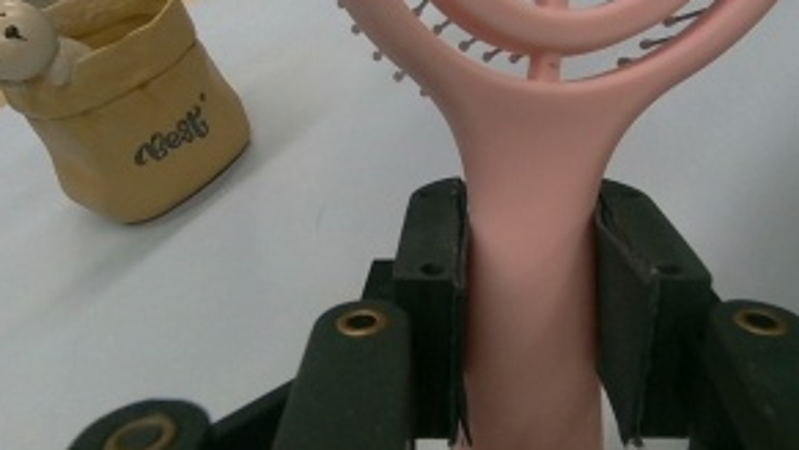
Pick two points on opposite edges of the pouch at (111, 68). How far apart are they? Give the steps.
Actual size ~ 7.8 cm
Endpoints: (38, 137), (182, 2)
Size in the image = sqrt((182 - 38)**2 + (137 - 2)**2) = 197 px
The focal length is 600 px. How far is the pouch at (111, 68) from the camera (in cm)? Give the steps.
Depth = focal length * actual size / size in the image = 600 * 7.8 / 197 = 23.8 cm
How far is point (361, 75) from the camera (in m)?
0.318
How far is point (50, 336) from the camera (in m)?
0.230
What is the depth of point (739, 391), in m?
0.062
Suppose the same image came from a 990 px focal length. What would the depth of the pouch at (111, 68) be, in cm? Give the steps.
Depth = focal length * actual size / size in the image = 990 * 7.8 / 197 = 39.2 cm
